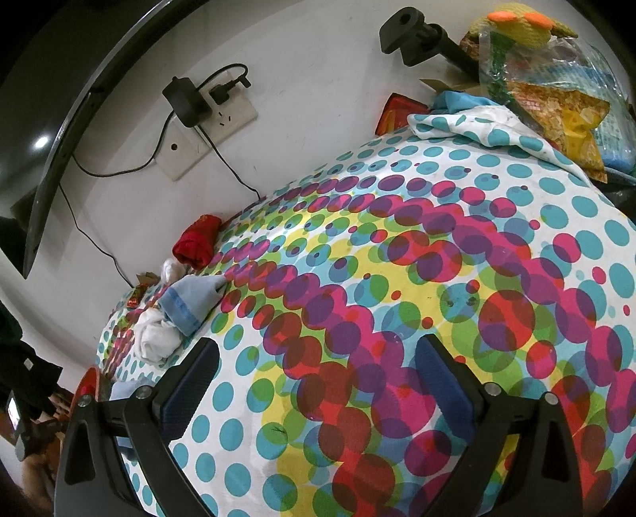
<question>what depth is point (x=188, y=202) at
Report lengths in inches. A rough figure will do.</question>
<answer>roughly 14 in</answer>
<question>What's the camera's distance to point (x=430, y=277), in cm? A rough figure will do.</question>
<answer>roughly 14 cm</answer>
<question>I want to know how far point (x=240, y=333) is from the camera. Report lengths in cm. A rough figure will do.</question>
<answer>roughly 20 cm</answer>
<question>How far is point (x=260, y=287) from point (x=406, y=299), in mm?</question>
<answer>roughly 136 mm</answer>
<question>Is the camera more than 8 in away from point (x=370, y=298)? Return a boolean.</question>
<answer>false</answer>
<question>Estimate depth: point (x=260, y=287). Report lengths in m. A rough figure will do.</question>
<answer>roughly 0.23 m</answer>
